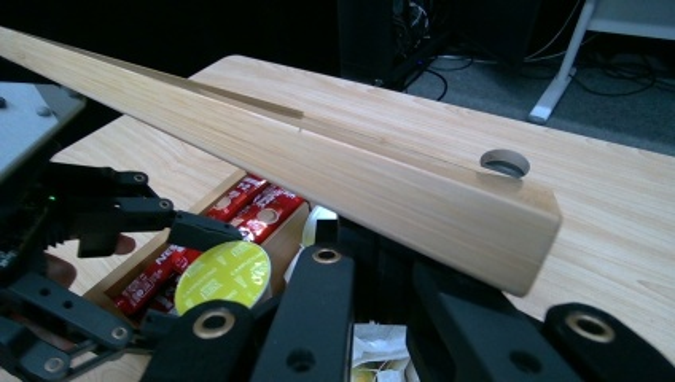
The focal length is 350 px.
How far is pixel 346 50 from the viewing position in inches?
65.55

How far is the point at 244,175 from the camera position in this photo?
0.298 m

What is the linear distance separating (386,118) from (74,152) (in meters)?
0.454

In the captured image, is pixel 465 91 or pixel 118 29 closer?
pixel 118 29

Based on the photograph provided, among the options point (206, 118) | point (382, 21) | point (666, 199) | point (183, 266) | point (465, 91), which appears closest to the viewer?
point (206, 118)

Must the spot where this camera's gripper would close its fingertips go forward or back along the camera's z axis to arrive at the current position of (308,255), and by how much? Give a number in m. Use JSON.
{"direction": "back", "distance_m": 0.039}

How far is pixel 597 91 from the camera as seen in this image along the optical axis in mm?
1493

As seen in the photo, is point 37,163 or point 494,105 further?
point 494,105

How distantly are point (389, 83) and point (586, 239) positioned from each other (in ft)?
4.859

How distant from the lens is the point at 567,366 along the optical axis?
0.047 m

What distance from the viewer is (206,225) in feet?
0.661

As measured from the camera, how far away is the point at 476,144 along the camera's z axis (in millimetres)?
403

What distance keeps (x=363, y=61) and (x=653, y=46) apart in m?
1.361

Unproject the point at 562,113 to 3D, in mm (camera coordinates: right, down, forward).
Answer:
(931, -318, 1416)

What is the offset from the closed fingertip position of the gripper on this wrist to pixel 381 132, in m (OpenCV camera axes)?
(0.047, -0.080, 0.327)

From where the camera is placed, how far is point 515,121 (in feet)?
1.390

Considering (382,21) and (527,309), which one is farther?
(382,21)

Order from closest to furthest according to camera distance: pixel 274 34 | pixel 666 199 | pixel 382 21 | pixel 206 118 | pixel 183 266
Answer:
pixel 206 118, pixel 183 266, pixel 666 199, pixel 274 34, pixel 382 21

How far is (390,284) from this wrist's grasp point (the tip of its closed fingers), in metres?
0.036

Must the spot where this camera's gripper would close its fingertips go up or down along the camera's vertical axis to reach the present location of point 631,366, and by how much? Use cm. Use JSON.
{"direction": "down", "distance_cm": 1.8}

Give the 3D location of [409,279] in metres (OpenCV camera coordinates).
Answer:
(0.017, 0.020, 0.079)

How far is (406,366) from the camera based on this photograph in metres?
0.187

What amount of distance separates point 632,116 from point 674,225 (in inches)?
55.21

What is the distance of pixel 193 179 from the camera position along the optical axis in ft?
1.386

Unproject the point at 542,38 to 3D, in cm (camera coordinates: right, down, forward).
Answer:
(101.5, -75.2, 169.9)

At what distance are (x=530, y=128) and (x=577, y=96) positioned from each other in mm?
1385

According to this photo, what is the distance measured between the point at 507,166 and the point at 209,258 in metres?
0.318
